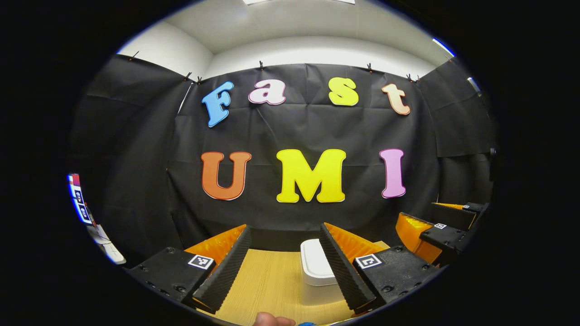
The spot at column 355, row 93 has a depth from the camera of 722 millimetres.
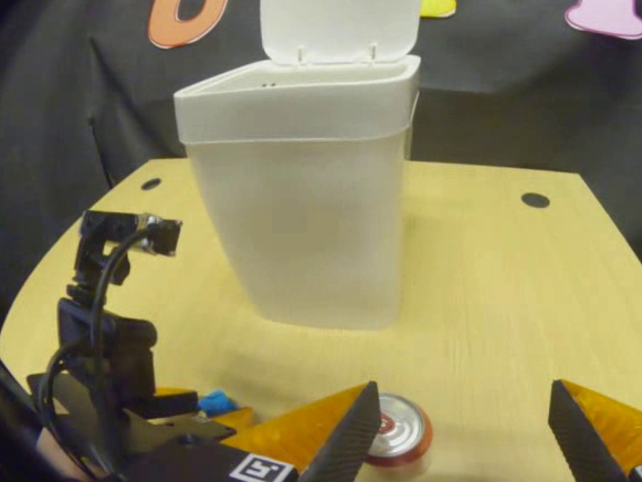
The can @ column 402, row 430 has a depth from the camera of 189 millimetres.
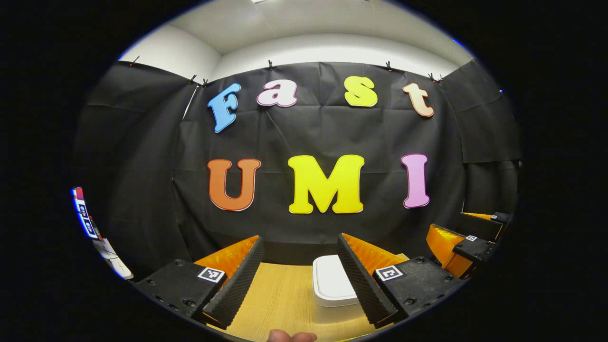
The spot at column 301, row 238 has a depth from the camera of 609 millimetres.
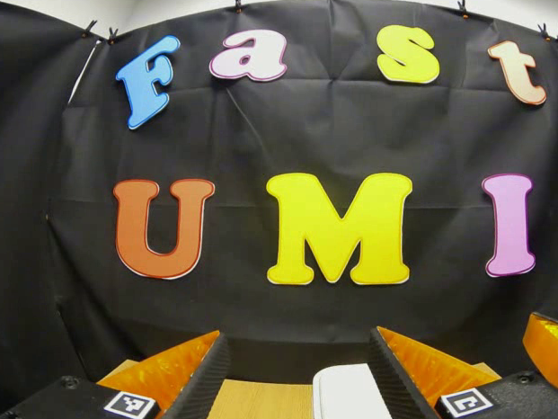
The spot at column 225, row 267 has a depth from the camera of 642 millimetres.
